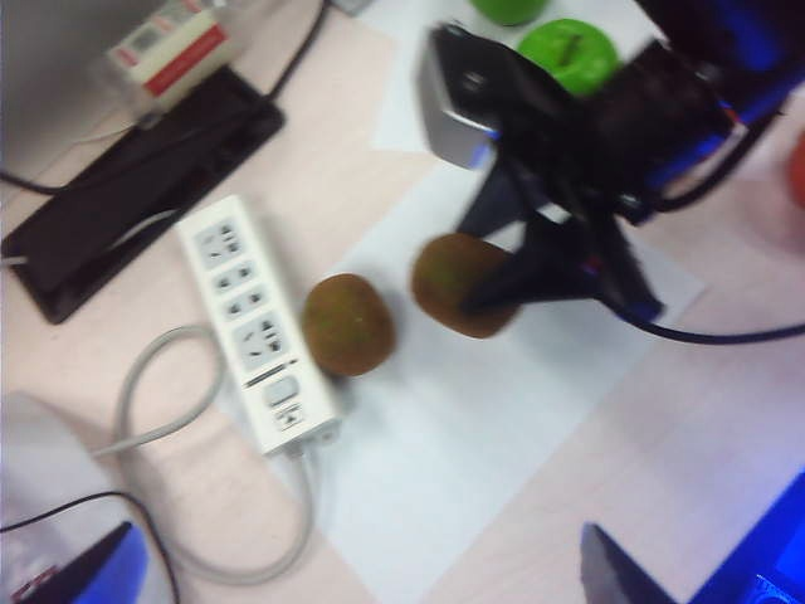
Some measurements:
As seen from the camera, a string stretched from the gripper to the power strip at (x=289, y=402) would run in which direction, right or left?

Left.

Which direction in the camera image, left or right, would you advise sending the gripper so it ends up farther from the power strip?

Right.

